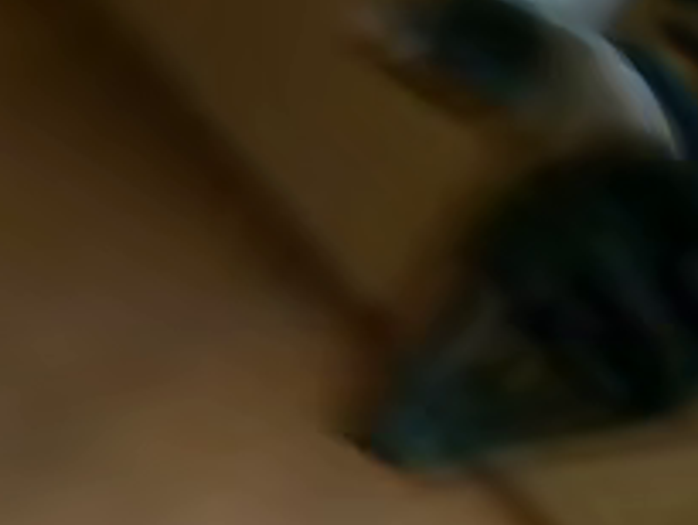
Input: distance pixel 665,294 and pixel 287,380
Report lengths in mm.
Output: 573 millimetres
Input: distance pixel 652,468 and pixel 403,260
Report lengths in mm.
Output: 274 millimetres
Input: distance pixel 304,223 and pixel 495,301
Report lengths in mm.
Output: 735 millimetres
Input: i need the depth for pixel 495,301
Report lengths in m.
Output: 0.283 metres
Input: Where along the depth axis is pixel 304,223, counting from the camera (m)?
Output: 1.013 metres
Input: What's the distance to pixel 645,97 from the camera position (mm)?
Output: 301 millimetres
